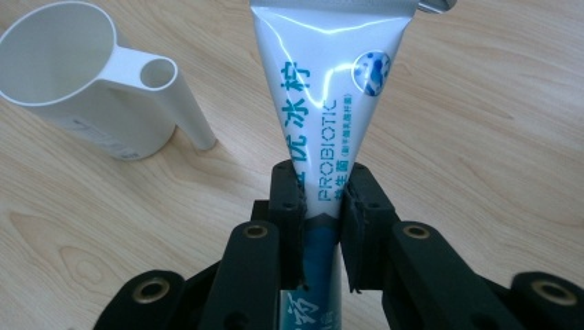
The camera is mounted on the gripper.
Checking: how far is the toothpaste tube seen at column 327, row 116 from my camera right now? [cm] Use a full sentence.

The toothpaste tube seen at column 327, row 116 appears at a camera distance of 7.9 centimeters.

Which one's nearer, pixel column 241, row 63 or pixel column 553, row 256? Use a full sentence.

Pixel column 241, row 63 and pixel column 553, row 256 differ in depth, and the closer of them is pixel column 553, row 256.

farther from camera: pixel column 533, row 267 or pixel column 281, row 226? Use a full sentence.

Depth comparison of pixel column 533, row 267 and pixel column 281, row 226: the farther is pixel column 533, row 267.

